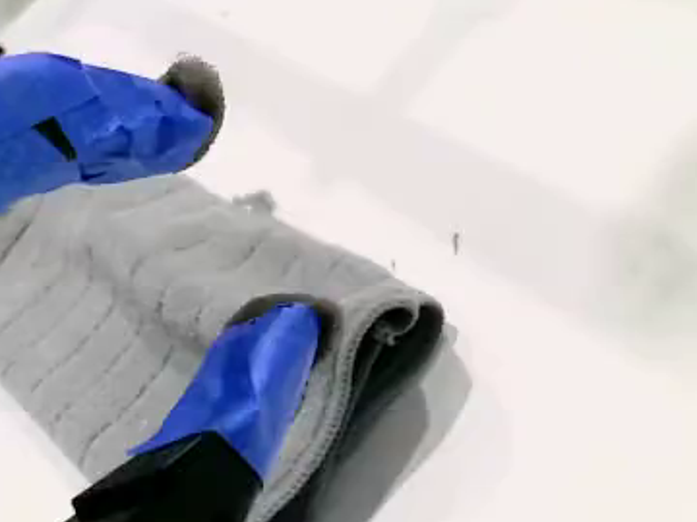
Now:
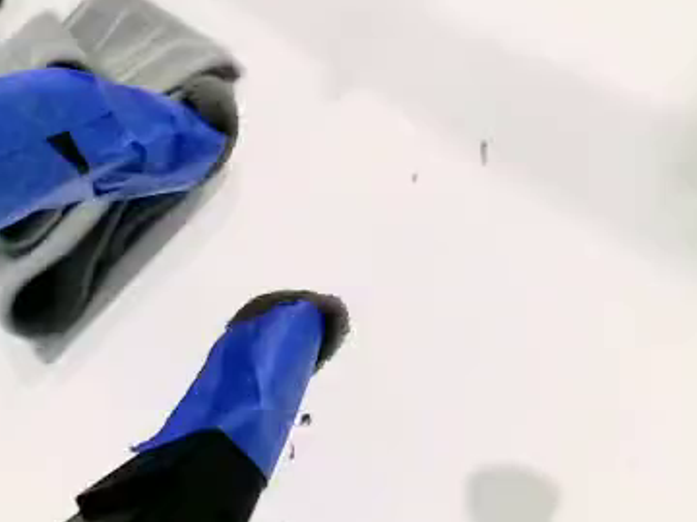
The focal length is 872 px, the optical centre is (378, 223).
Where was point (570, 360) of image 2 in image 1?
[529, 426]
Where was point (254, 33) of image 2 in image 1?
[247, 128]
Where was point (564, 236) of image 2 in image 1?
[525, 319]
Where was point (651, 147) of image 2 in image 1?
[598, 245]
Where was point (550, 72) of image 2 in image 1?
[513, 176]
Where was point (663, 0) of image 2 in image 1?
[608, 120]
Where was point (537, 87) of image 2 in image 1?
[501, 188]
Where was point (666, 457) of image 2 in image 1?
[610, 508]
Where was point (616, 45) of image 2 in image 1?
[569, 155]
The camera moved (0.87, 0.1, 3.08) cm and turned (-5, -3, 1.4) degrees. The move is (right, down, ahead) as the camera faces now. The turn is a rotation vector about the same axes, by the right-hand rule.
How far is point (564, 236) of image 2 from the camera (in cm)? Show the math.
In image 1: (525, 319)
Lens distortion: small
Corrected for the turn = (525, 319) rotated by (5, 3, -1.4) degrees = (573, 239)
Parallax in x = 573 - 564 = 9 px, too small to triangulate
Depth ≈ 19.5 cm
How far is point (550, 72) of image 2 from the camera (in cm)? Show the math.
In image 1: (513, 176)
Lens distortion: small
Corrected for the turn = (513, 176) rotated by (5, 3, -1.4) degrees = (559, 94)
Parallax in y = 94 - 72 = 22 px
Pixels from centre = 94 - 223 = -129 px
Depth = (focal length × move down - pixels from centre × move ahead) / parallax = (872 × 0.1 - (-129) × 3.08) / 22 = (87.2 - (-397.32)) / 22 = 484.52 / 22 = 22.0 cm
